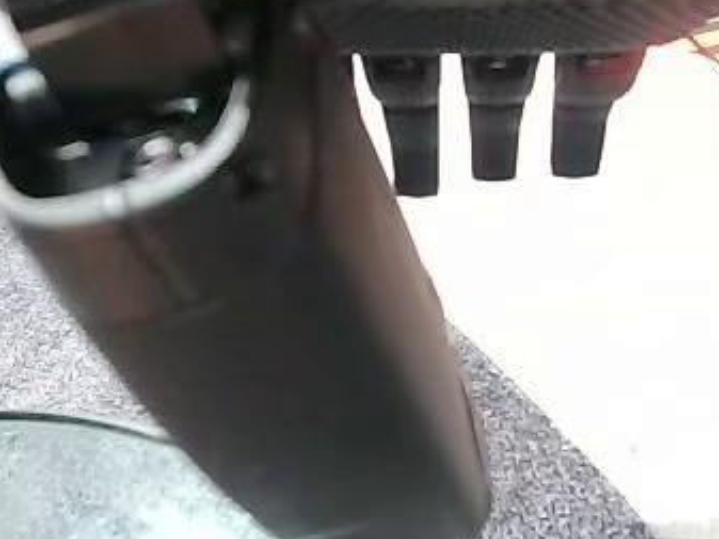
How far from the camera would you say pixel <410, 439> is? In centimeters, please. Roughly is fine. About 9 centimeters
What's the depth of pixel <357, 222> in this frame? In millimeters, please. About 73 millimeters
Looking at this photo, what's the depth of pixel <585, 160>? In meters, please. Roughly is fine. About 0.14 meters
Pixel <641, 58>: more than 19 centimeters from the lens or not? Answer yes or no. No
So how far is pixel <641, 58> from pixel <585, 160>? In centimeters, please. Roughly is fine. About 4 centimeters
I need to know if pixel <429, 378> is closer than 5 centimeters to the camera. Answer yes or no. No
